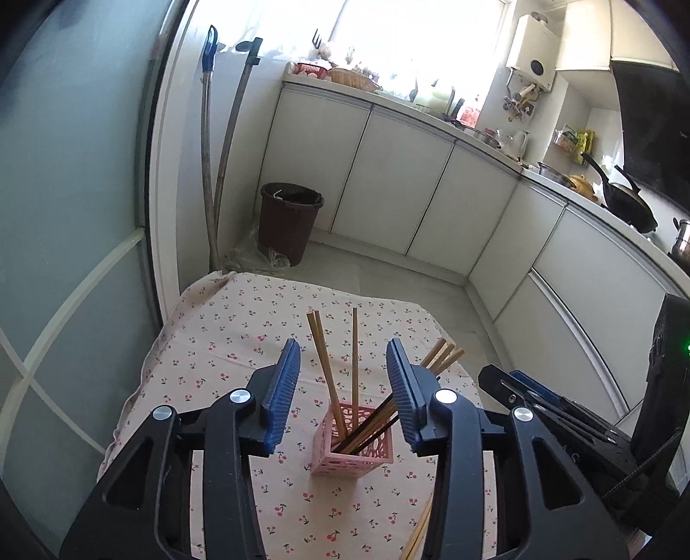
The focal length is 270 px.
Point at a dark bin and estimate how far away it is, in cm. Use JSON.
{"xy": [291, 206], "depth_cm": 91.8}
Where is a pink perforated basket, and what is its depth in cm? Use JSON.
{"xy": [327, 463], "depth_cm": 25.2}
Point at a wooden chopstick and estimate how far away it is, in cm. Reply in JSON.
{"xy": [315, 322], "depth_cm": 26.0}
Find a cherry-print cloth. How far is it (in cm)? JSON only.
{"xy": [228, 327], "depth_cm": 44.2}
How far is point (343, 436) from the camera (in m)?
0.281
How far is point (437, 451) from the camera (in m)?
0.069
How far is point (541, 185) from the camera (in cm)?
89.0
